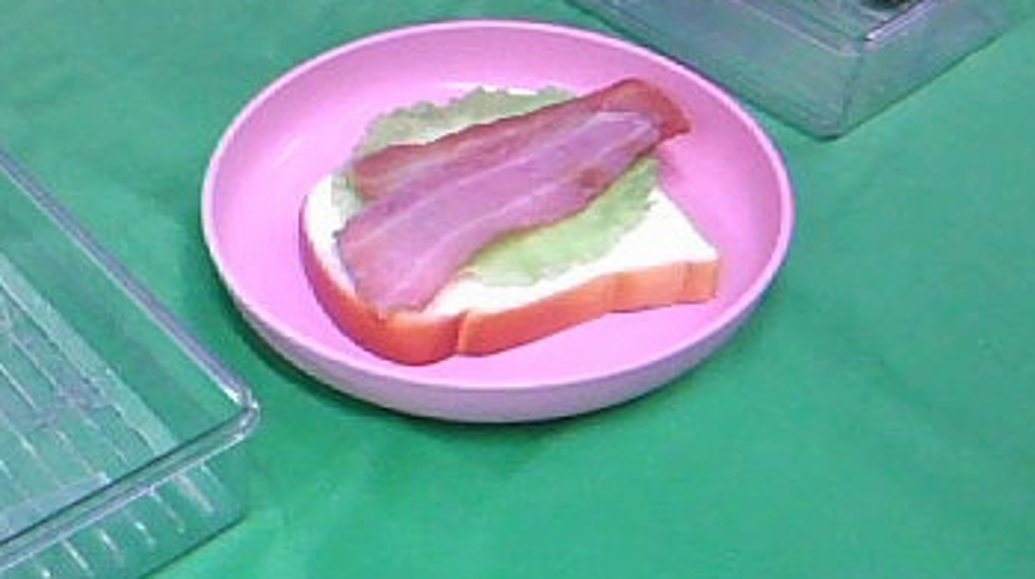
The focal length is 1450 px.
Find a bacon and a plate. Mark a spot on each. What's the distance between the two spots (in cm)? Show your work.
Bacon: at (530, 175), depth ~ 53.1 cm
Plate: at (294, 131), depth ~ 57.3 cm
Difference across the image ~ 9.2 cm
Depth difference = 57.3 - 53.1 = 4.2 cm
Distance = sqrt(difference across the image**2 + depth difference**2) = sqrt(9.2**2 + 4.2**2) = 10.1 cm
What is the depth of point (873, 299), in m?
0.527
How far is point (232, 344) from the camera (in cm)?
52.2
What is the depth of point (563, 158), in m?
0.537
